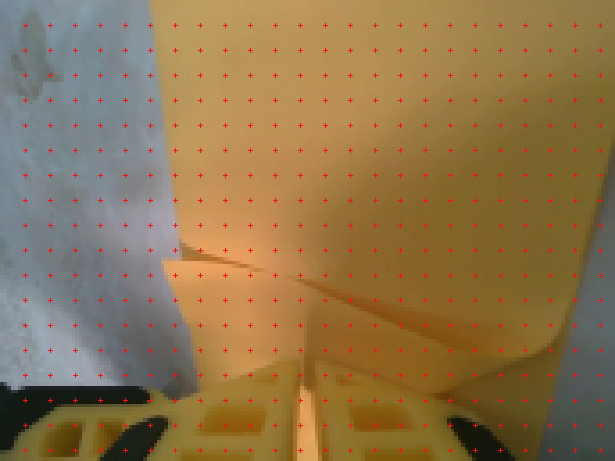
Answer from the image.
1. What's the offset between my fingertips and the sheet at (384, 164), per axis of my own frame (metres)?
0.013 right, 0.054 up, 0.002 back
